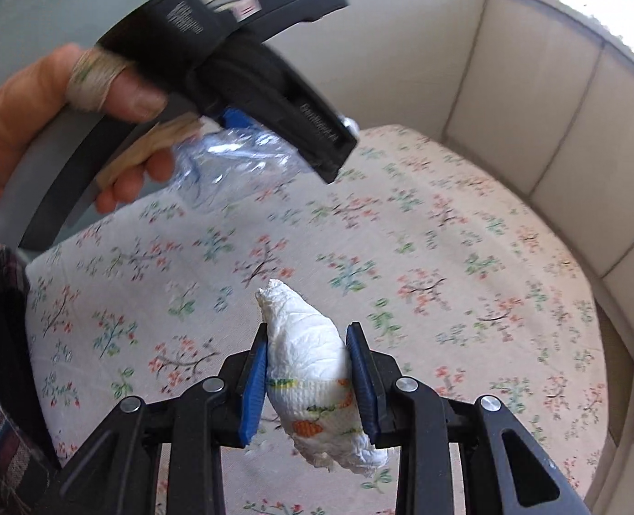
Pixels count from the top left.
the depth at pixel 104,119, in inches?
~3.3 in
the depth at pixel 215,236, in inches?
~10.4 in
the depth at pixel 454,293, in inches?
~10.0 in
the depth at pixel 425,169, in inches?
~14.9 in
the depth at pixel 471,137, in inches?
~32.7 in
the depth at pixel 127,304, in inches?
~8.1 in
